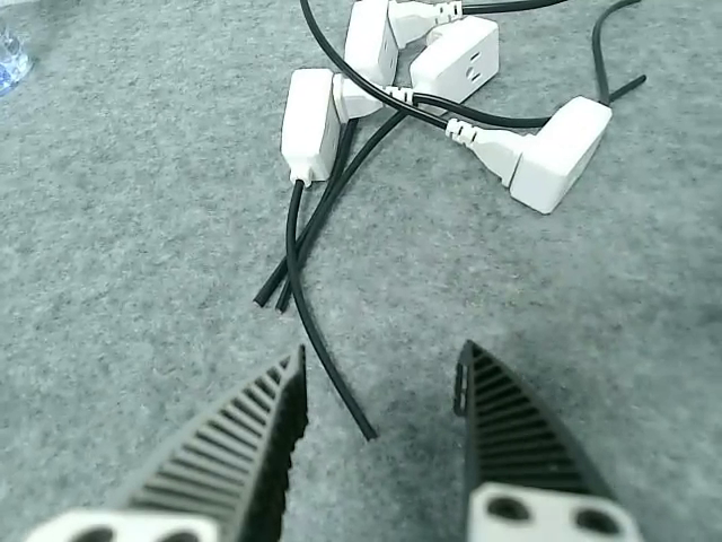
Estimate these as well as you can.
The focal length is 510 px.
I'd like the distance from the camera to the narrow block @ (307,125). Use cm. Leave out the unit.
24.0
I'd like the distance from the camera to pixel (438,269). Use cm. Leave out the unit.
22.0
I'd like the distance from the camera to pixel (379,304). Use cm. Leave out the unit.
21.4
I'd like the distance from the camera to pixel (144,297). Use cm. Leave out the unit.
23.1
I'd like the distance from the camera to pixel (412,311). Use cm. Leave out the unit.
21.1
